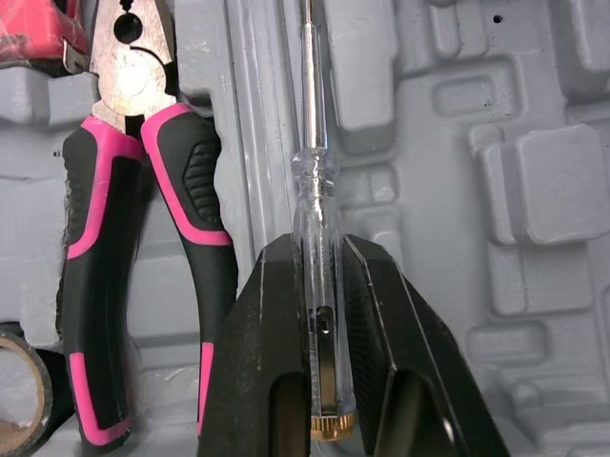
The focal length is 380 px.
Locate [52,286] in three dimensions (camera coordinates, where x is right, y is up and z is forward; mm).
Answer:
(-84, -20, 123)

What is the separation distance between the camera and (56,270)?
124 mm

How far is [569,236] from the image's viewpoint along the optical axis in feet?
0.308

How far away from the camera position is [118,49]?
11.7 cm

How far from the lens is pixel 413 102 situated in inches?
4.24

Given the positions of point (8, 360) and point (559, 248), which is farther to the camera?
point (8, 360)

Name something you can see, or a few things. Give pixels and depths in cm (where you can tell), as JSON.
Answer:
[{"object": "pliers", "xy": [180, 182], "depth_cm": 11.1}, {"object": "clear screwdriver", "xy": [313, 182]}]

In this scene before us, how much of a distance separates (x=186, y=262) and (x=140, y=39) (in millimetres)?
72

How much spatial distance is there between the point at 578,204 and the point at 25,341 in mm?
170

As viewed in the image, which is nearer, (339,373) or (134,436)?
(339,373)

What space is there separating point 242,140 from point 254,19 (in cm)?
3.6

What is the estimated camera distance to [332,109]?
109 mm

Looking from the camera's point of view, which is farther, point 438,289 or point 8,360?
point 8,360

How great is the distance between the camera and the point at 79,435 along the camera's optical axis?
116mm

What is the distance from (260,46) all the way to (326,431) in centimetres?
10.6

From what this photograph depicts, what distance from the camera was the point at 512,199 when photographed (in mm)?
98

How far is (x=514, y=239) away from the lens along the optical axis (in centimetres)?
9.9

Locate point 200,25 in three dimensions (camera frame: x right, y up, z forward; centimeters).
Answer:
(-3.2, 6.3, 11.5)
